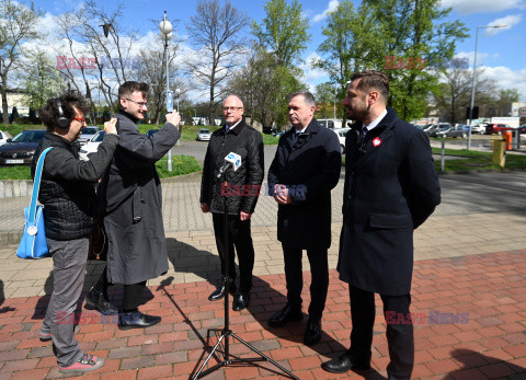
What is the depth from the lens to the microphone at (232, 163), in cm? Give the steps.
Opposite edges: (217, 177), (240, 154)
Physical span parallel to the image plane ≈ 22.3 cm
Span in pixels = √((240 - 217)² + (177 - 154)²) = 33 px
Focal length ≈ 360 px
Depth = focal length × physical span / span in pixels = 360 × 22.3 / 33 = 243.3 cm
